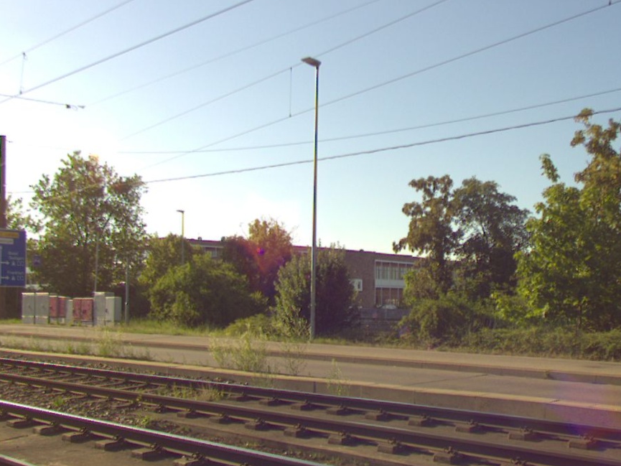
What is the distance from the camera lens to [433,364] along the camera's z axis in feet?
53.1

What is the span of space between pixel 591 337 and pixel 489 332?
295 cm

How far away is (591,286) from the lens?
1650 cm

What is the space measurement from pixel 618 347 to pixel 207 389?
930 centimetres

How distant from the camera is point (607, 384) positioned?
1296cm

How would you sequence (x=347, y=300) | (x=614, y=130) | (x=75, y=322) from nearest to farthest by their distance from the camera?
(x=347, y=300) < (x=614, y=130) < (x=75, y=322)

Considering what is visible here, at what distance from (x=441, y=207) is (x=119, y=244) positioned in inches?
1217

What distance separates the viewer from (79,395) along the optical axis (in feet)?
37.0

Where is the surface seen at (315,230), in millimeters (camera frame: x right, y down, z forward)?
(162, -72, 22426)

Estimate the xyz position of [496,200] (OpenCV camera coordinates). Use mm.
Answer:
(11316, -1871, 43479)

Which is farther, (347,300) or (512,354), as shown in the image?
(347,300)

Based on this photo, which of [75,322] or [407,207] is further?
[407,207]

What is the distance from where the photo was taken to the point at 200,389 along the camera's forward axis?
38.0 ft

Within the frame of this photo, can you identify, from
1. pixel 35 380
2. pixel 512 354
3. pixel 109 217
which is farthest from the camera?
pixel 109 217

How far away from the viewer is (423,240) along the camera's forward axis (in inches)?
1687

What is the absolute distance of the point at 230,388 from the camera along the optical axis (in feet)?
40.7

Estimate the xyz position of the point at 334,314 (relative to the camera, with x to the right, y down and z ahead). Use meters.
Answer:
(0.77, 2.51, 22.68)

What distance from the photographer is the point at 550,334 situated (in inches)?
675

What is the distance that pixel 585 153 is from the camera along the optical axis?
94.4 feet

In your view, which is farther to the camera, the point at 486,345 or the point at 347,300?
the point at 347,300

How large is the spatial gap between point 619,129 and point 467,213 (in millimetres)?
14826

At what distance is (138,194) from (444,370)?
167 ft

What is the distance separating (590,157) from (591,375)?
16.9m
